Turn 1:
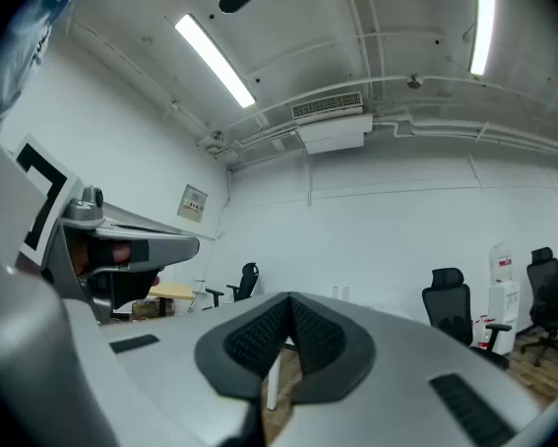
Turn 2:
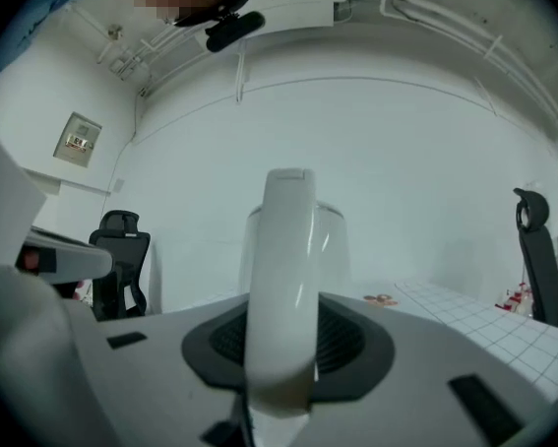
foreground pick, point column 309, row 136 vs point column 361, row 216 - Point column 361, row 216
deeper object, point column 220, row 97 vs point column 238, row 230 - Point column 220, row 97
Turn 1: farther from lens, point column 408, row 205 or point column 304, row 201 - Point column 304, row 201
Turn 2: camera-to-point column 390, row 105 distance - 64 cm
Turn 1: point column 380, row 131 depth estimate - 182 cm
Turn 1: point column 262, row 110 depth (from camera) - 159 cm
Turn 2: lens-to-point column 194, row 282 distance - 86 cm
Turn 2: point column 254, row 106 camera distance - 88 cm
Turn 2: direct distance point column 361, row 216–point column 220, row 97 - 138 cm
